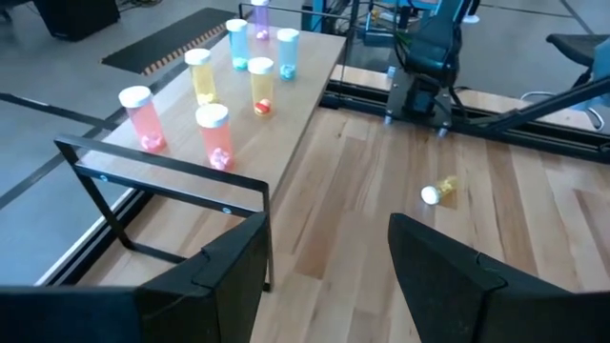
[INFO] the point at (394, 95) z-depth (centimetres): 63
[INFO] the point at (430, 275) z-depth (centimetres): 8
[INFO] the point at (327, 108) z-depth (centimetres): 64
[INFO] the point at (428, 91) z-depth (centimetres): 57
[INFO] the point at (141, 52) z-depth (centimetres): 256
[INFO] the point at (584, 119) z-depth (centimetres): 63
